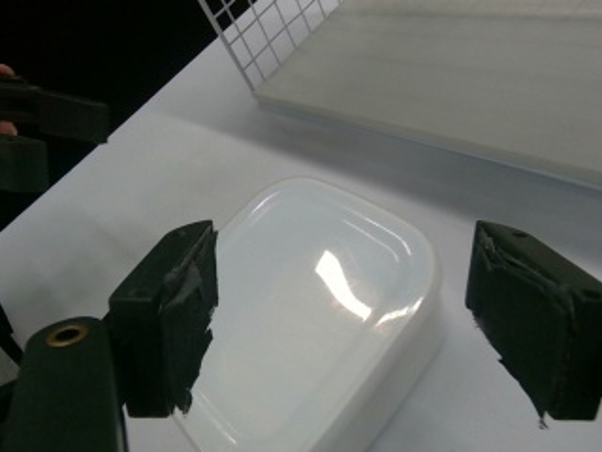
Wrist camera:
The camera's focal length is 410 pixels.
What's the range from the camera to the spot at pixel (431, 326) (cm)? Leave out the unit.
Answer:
21.3
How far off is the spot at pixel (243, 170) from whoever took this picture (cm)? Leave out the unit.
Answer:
34.6
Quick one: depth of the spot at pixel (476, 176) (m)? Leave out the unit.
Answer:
0.254
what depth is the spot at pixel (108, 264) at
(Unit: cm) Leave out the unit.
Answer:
34.2
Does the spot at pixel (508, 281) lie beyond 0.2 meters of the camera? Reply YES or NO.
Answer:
NO
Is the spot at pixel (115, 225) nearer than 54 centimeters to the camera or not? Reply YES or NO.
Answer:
YES
